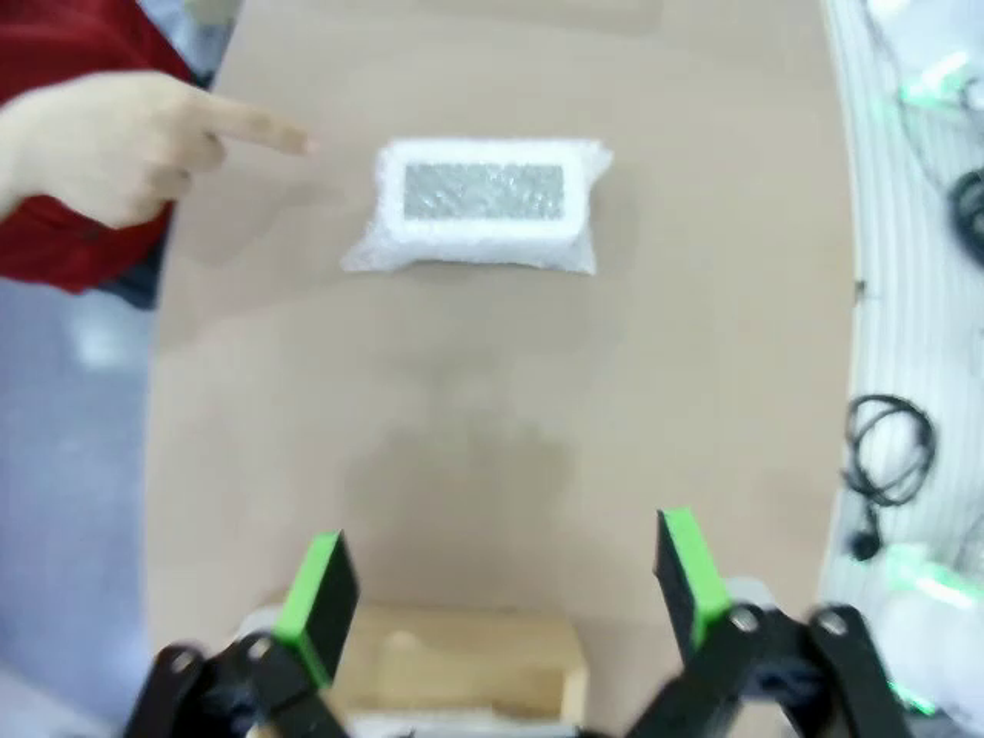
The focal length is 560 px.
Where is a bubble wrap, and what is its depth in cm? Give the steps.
Position in the image: (480, 200)
Opposite edges: (476, 261), (477, 139)
Span in the image = √((477 - 476)² + (261 - 139)²) = 122 px
True span ≈ 8.7 cm
Distance from the camera = focal length × true span / span in the image = 560 × 8.7 / 122 = 39.9 cm
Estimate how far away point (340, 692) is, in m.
0.408
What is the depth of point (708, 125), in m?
0.421
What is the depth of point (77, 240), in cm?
45.4
